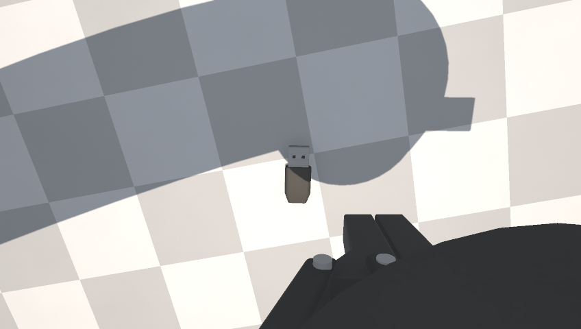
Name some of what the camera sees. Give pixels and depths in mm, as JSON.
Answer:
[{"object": "USB stick", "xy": [298, 175], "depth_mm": 214}]

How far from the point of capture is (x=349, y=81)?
0.206 m

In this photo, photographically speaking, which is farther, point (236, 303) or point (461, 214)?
point (236, 303)

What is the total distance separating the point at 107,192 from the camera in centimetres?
22.7

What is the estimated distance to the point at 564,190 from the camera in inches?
8.71

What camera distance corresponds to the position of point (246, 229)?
23.2 centimetres

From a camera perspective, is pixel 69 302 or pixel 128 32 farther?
pixel 69 302

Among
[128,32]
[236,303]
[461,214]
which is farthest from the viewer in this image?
[236,303]

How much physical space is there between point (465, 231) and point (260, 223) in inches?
5.01

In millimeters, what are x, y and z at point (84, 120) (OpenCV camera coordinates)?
(-119, -26, 214)

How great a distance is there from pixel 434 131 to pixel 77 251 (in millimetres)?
234

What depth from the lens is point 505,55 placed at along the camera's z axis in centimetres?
20.1

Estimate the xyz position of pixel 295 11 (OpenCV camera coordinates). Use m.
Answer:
(0.003, -0.081, 0.196)

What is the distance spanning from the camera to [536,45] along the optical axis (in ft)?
0.653

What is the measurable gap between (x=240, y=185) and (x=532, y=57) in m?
0.177

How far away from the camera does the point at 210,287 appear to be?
0.244 meters

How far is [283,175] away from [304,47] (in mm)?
74

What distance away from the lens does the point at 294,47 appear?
201 millimetres
